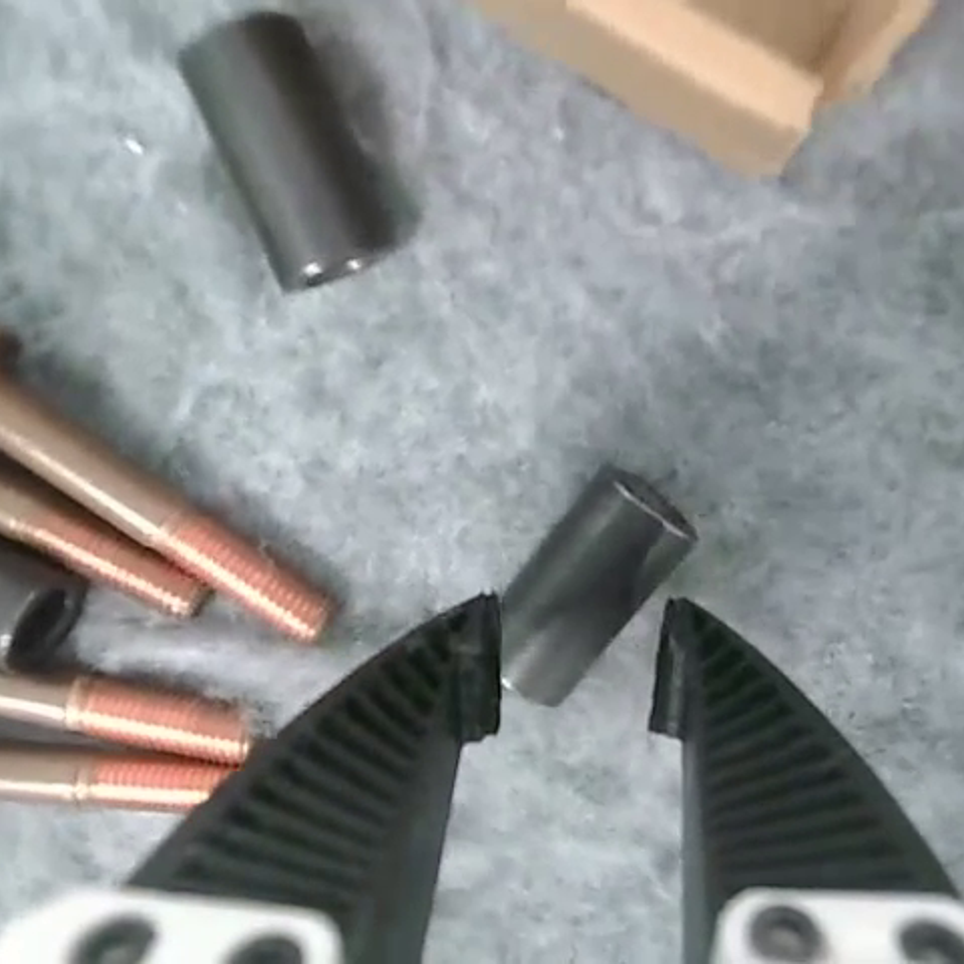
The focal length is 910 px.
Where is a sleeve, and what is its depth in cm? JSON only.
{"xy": [597, 583], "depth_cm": 13.6}
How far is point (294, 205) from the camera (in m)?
0.12
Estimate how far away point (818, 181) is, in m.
0.13
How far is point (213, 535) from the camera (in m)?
0.15
